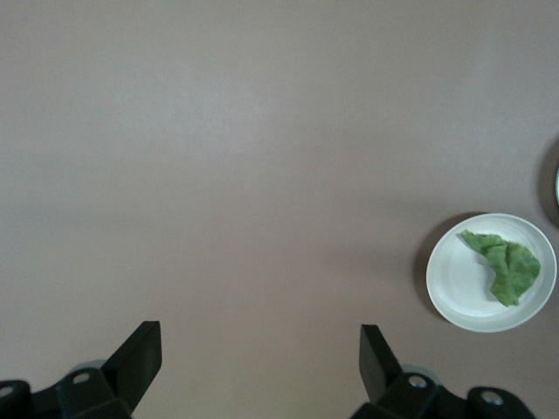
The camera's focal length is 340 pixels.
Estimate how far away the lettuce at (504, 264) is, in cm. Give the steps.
Real size ≈ 12.0 cm
Edges: (477, 233), (526, 289)
Size in pixels = √((526 - 477)² + (289 - 233)²) = 74 px
Distance = focal length × real size / size in pixels = 340 × 12.0 / 74 = 55.1 cm
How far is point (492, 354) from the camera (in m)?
0.574
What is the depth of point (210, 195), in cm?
57.3
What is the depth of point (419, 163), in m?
0.535
